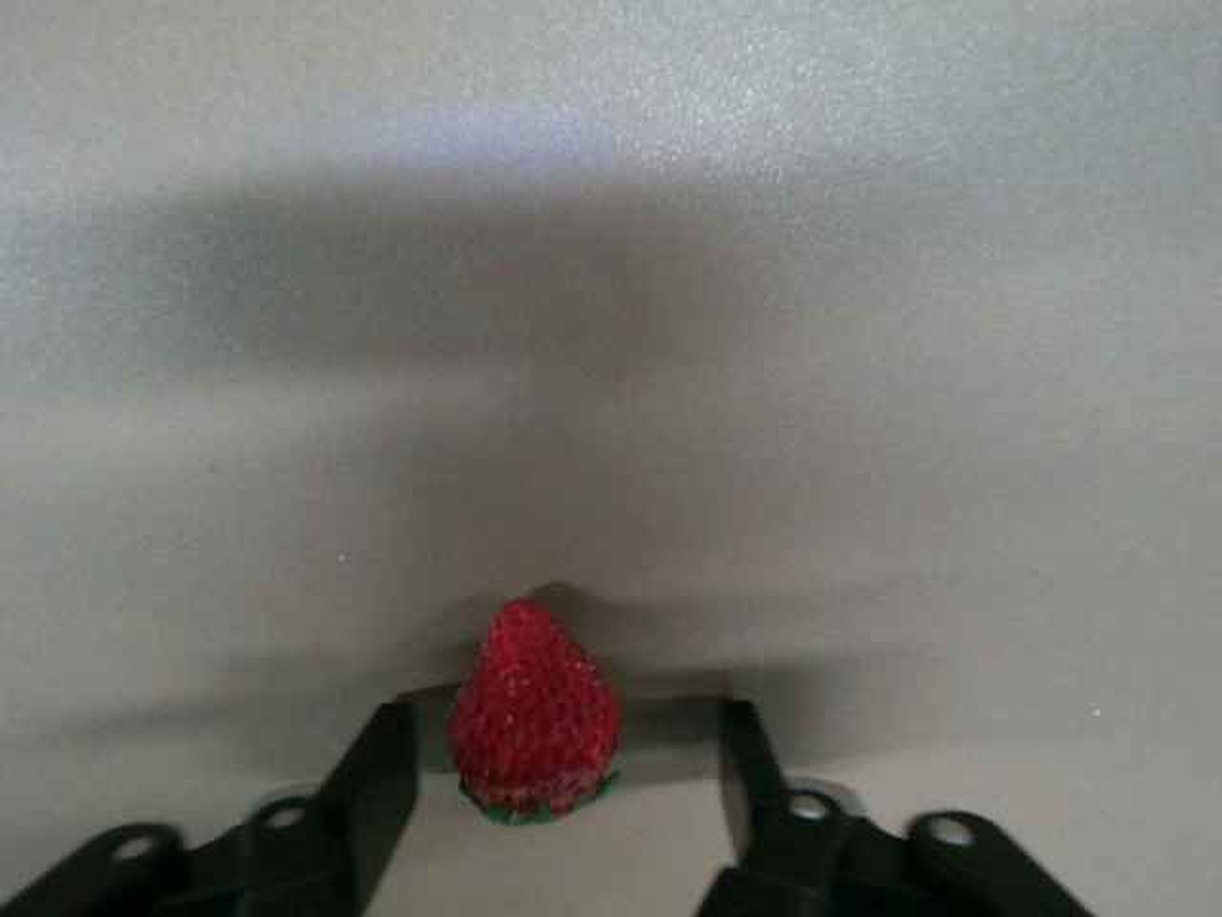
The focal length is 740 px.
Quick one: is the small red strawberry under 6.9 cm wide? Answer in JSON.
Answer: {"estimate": true}
